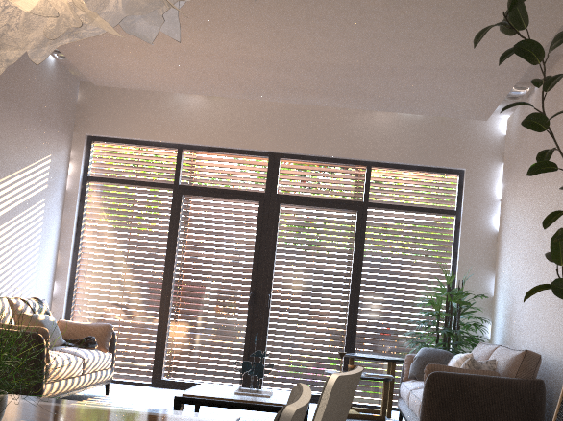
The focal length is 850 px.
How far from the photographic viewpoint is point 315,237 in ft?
33.4

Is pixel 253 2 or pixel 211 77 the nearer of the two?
pixel 253 2

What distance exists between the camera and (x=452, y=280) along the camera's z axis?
906cm

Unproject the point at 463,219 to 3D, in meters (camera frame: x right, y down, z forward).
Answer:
(2.14, 0.10, 9.92)

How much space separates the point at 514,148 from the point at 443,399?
3.94 meters

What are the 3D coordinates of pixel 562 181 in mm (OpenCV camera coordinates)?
(2394, -246, 7153)

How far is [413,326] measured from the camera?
997 cm

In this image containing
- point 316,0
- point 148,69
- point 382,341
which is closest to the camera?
point 316,0

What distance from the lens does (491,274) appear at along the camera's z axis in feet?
32.2

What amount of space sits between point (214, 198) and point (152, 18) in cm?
825

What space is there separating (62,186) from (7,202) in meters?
1.62

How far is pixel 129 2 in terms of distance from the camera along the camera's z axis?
2017 millimetres

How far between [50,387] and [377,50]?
400 cm

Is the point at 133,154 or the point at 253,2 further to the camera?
the point at 133,154

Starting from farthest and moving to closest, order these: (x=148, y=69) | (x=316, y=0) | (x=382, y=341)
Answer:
1. (x=382, y=341)
2. (x=148, y=69)
3. (x=316, y=0)

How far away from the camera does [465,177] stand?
393 inches

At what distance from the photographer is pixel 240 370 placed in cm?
721

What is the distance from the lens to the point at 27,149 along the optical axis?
351 inches

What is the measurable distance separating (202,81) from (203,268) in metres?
2.28

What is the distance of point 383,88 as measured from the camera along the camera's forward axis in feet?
28.9

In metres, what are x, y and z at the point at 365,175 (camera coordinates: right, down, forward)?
(1.01, -0.42, 10.23)

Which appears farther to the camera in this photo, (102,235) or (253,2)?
(102,235)

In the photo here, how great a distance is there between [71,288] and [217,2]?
4681mm
